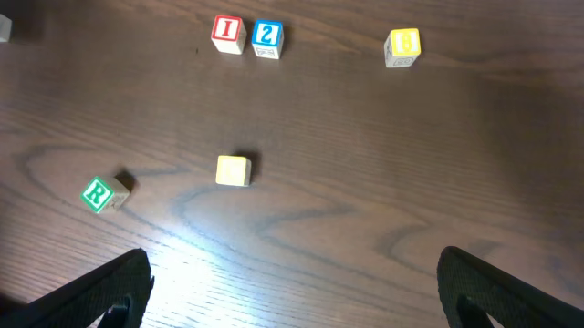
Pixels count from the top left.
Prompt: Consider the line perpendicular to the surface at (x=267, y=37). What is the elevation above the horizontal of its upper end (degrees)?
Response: 88

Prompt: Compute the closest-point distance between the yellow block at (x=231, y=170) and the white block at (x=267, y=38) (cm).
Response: 12

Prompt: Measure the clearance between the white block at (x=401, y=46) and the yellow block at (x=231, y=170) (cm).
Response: 19

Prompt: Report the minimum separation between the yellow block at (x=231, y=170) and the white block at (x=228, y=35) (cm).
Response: 13

